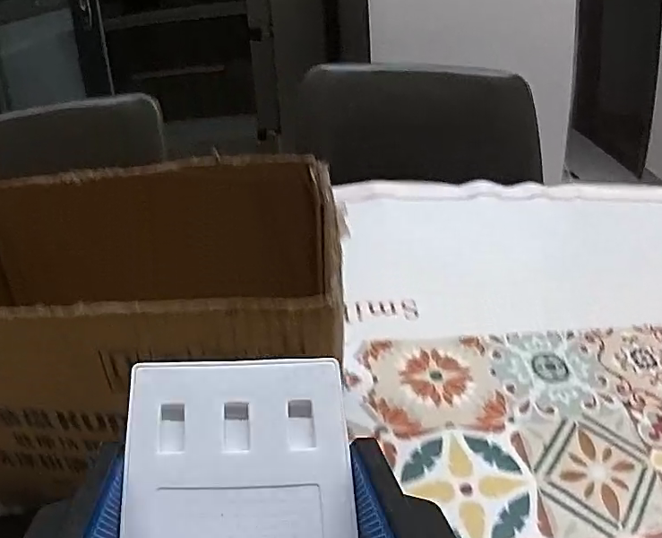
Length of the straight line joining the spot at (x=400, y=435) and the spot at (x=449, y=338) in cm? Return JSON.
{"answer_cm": 11}
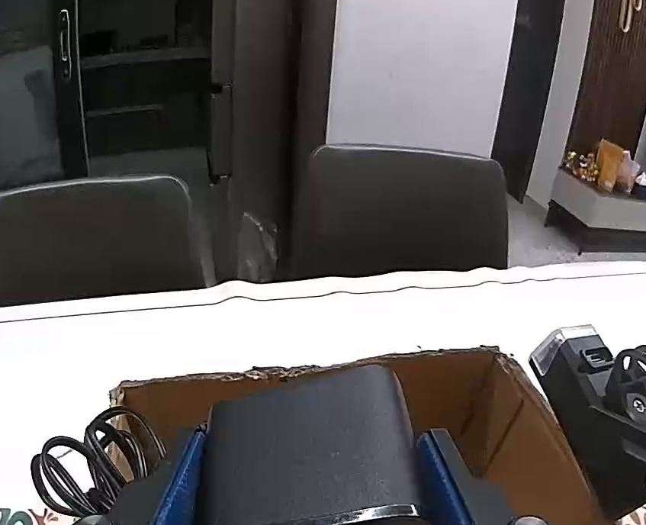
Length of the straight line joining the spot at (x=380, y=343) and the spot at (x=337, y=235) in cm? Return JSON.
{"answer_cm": 29}
